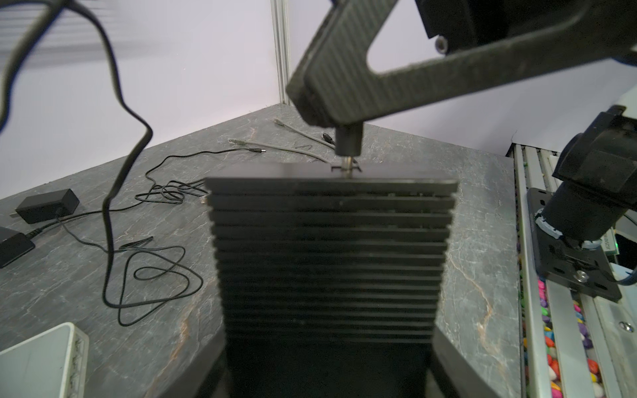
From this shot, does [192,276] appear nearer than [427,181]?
No

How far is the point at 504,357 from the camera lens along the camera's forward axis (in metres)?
0.200

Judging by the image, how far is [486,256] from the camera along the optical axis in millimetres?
286

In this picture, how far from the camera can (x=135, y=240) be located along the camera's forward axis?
300 millimetres

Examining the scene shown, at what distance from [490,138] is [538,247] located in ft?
1.246

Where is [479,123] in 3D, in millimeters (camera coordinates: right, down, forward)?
(397, -170, 568)

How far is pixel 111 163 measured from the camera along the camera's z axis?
46.2cm

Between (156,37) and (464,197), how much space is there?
703 mm

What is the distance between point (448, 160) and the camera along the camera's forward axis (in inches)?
19.01

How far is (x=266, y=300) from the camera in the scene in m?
0.066

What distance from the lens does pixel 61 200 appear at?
32.5 centimetres

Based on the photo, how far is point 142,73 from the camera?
1.617 ft

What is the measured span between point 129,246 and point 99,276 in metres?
0.042

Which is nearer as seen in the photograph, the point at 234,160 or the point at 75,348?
the point at 75,348

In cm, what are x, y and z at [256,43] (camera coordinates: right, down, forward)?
(-20.8, -44.7, 70.5)

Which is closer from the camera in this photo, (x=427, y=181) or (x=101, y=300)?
(x=427, y=181)

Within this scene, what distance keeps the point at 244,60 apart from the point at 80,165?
47.5cm
